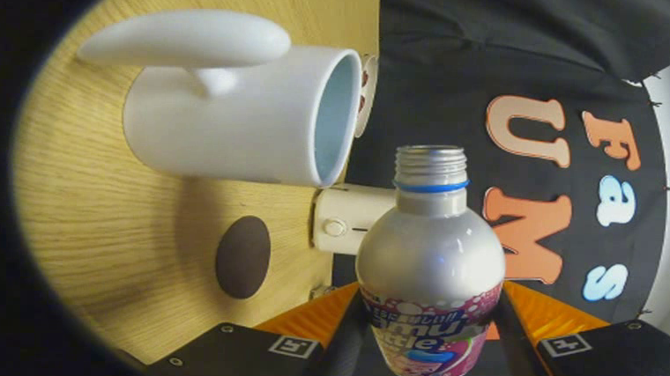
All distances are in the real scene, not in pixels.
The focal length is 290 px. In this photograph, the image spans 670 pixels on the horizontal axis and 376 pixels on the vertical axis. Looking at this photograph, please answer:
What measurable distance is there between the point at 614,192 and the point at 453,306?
39.13 inches

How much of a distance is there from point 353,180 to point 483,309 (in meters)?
0.69

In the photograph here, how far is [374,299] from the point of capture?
0.11m

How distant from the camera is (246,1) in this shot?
0.489 ft

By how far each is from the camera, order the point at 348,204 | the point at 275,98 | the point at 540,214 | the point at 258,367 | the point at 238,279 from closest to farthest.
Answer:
the point at 258,367 → the point at 275,98 → the point at 238,279 → the point at 348,204 → the point at 540,214

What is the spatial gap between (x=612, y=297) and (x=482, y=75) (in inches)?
40.26

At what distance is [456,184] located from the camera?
98 millimetres

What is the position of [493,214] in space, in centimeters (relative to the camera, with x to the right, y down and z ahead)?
(43.7, 8.9, 71.7)

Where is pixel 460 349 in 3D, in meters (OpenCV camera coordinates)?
(0.051, 0.088, 0.105)

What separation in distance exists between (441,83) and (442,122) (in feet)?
0.48

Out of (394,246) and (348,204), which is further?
(348,204)

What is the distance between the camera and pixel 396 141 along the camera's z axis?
764 millimetres

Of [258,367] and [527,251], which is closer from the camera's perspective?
[258,367]

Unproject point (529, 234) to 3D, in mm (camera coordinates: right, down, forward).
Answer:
(549, 164, 685)

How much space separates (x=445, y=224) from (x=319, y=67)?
0.267 ft

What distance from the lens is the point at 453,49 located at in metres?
0.74

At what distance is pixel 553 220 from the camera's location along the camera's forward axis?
0.67 metres

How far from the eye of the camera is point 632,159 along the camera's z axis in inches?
23.33

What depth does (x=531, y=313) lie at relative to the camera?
85 mm

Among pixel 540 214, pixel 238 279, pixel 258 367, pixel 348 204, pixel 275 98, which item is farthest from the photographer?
pixel 540 214

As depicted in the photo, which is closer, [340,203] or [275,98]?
[275,98]

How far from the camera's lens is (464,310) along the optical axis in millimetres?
94

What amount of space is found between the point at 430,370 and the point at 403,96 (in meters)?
0.79
